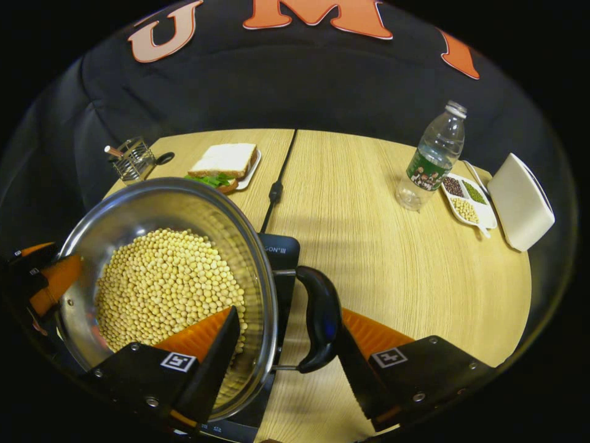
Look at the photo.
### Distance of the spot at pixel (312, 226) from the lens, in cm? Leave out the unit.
25.5

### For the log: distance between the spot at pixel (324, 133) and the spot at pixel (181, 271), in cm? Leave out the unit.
43.2

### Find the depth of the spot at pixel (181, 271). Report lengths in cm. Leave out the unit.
15.7

